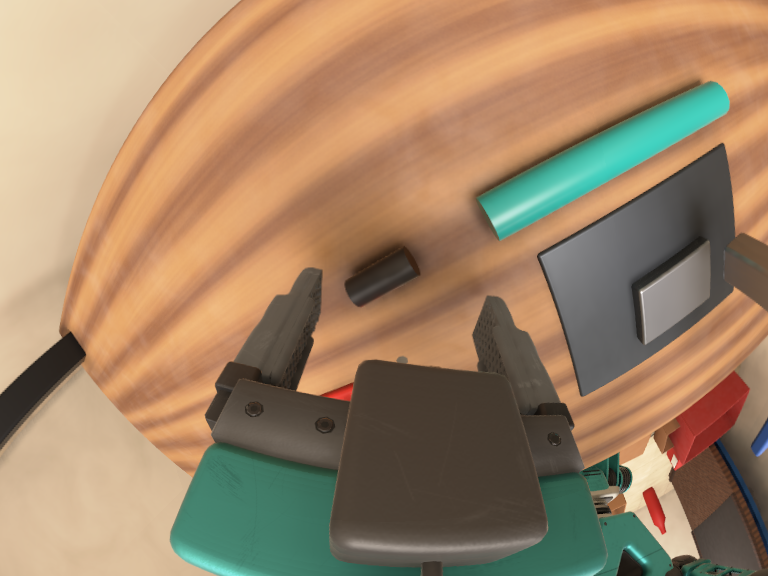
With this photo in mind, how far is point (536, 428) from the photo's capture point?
68 millimetres

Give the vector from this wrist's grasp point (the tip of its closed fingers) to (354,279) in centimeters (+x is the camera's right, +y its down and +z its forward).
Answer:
(-2.7, -1.4, 1.9)

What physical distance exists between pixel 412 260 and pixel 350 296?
0.139ft

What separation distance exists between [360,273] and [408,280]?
0.029m

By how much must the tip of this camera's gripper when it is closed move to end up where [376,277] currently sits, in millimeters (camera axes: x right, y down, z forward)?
(-14, -15, 13)

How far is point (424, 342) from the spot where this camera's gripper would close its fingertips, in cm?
6.5

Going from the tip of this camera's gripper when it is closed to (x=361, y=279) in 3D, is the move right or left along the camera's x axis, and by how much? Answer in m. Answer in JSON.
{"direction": "left", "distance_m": 0.023}

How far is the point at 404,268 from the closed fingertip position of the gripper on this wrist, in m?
0.021

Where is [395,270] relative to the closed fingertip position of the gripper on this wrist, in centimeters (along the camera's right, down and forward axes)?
(-0.3, -1.8, 0.9)

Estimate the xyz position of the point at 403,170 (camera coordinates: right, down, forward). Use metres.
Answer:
(0.011, -0.067, 0.162)

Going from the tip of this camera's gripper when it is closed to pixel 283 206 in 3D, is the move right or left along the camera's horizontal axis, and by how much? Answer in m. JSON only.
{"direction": "left", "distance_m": 0.074}

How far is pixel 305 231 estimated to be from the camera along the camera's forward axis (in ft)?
0.604

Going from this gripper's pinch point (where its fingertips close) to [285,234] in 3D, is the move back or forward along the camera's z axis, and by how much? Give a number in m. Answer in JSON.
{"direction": "forward", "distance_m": 0.028}

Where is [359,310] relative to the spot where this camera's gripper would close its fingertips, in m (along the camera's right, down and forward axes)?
(-0.027, 0.007, 0.048)

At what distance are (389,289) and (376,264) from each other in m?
0.016

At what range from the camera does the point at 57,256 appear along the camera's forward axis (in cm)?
29.9

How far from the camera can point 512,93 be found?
0.134 meters

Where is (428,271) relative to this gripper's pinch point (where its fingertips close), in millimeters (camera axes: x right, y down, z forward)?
(19, -19, 30)

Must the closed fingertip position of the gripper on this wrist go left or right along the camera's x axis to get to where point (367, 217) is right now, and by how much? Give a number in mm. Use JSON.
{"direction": "left", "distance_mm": 20}

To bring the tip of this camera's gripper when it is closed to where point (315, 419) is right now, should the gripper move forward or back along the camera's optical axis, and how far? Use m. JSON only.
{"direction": "back", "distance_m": 0.093}
